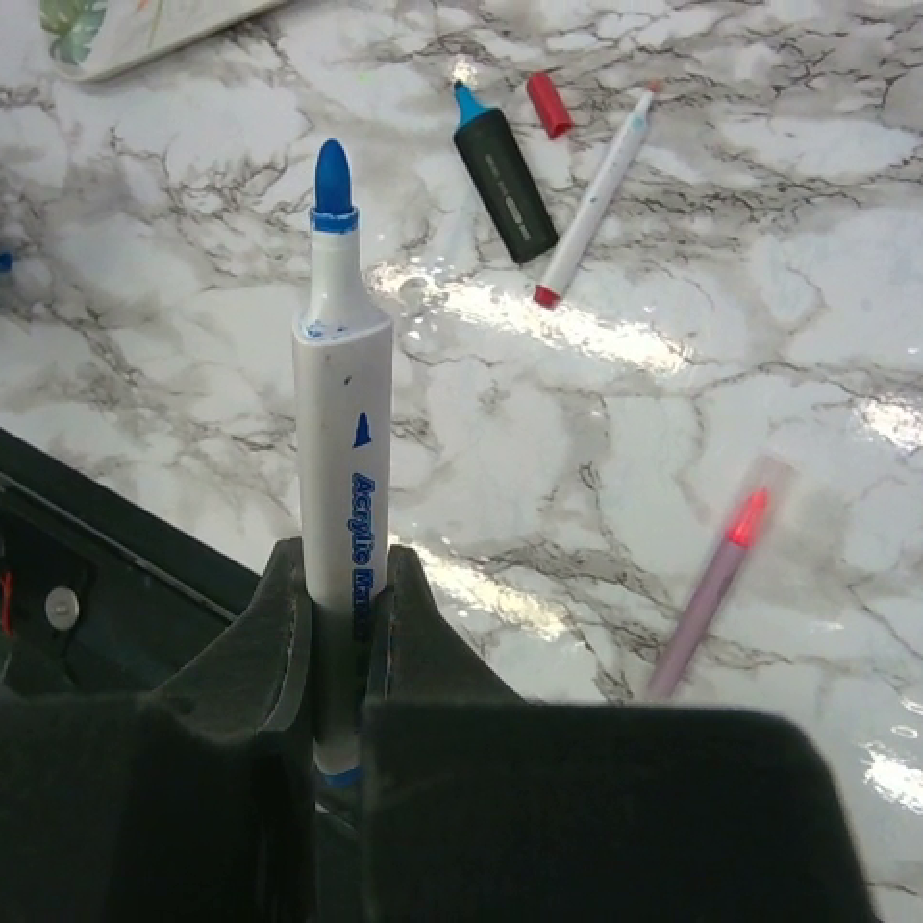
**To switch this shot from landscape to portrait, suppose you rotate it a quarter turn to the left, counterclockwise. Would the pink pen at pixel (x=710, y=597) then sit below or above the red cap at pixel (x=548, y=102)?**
above

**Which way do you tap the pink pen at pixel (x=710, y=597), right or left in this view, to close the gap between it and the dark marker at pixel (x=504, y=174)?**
left

